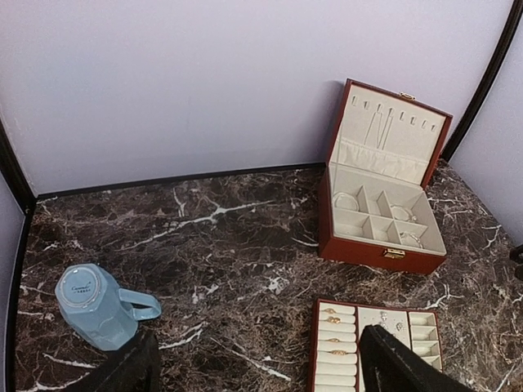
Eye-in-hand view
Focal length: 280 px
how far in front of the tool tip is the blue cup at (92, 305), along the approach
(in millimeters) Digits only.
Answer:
103
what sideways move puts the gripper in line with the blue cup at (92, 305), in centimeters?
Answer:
left: 16.2
